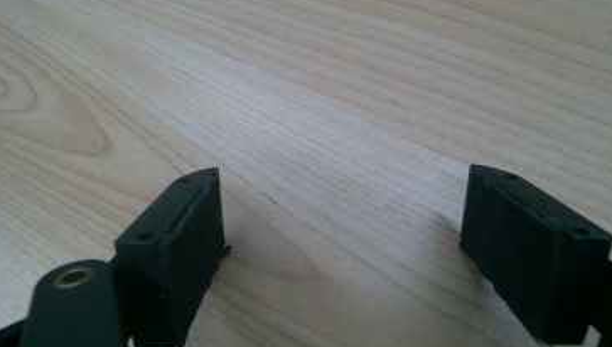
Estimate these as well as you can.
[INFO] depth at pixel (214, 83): 13.6 centimetres
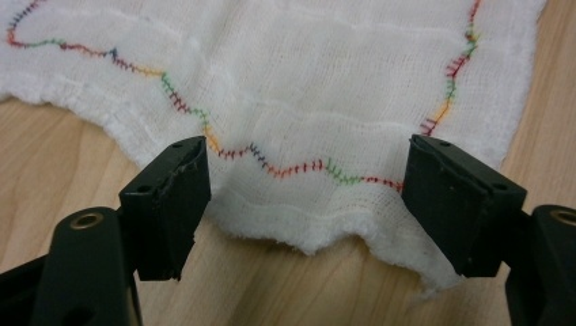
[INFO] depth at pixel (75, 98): 13.0 centimetres
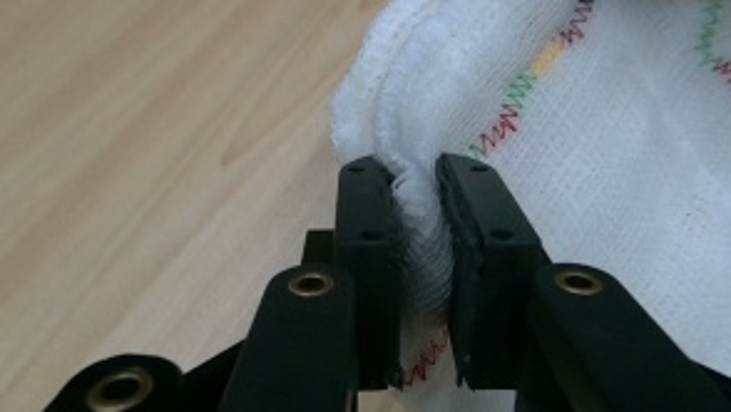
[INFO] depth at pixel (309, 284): 7.3 centimetres
